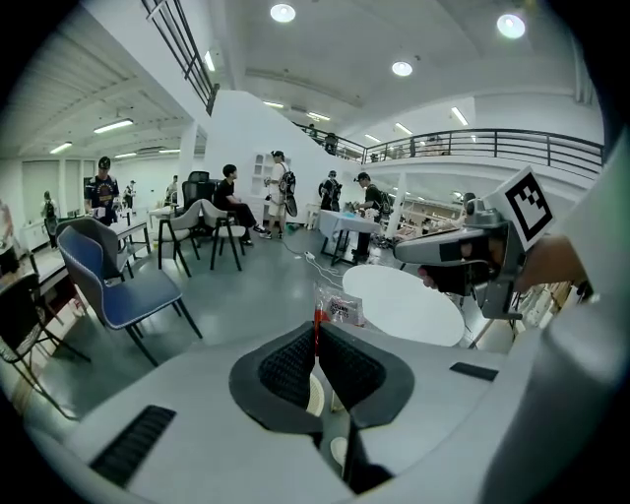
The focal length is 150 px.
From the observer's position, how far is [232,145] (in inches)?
132.65

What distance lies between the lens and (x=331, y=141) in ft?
19.968

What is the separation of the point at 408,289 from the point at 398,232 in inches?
211.46

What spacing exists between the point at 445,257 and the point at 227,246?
2.849 metres

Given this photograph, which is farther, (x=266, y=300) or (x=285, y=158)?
(x=285, y=158)

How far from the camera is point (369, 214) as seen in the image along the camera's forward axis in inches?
86.85

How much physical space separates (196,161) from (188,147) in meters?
3.323

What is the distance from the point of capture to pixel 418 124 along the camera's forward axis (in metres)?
5.189

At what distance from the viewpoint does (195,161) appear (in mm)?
4692

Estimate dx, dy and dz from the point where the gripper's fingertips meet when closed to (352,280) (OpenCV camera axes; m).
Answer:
(0.173, 0.104, 0.558)

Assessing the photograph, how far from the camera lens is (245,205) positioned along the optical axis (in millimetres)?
2471

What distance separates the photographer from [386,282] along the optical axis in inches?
28.33

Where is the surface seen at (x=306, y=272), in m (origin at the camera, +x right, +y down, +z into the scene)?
(-0.102, 0.373, 2.103)

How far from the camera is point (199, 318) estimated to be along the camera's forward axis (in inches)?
38.72

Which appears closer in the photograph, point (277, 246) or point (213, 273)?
point (213, 273)

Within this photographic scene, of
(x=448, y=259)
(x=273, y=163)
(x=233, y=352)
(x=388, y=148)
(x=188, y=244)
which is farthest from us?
(x=388, y=148)

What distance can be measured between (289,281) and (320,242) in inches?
74.01

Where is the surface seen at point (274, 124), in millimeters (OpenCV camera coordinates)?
(-1156, -3559, 3563)

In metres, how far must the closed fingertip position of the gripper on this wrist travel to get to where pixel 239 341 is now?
1.163

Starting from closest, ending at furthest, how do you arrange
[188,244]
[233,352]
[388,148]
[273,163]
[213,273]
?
[233,352], [213,273], [188,244], [273,163], [388,148]

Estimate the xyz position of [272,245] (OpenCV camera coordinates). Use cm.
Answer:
(-81.2, -1.1, 284.3)

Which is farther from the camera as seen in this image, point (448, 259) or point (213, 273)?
point (213, 273)

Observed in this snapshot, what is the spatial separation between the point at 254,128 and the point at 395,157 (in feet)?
18.412

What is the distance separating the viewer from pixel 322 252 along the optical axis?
284.1 centimetres

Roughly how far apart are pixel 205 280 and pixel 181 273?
0.376m

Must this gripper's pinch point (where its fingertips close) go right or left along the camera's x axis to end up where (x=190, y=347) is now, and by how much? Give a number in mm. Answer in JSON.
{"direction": "left", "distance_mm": 858}

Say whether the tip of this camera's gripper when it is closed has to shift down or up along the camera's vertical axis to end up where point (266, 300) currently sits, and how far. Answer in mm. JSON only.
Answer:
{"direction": "down", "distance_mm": 492}
